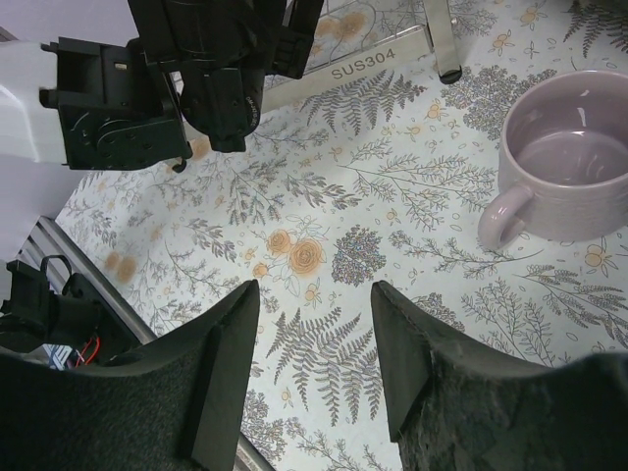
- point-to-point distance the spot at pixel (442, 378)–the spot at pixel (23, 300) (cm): 49.7
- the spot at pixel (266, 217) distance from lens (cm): 45.5
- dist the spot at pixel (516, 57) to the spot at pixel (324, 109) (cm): 21.2
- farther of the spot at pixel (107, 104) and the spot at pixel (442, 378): spot at pixel (107, 104)
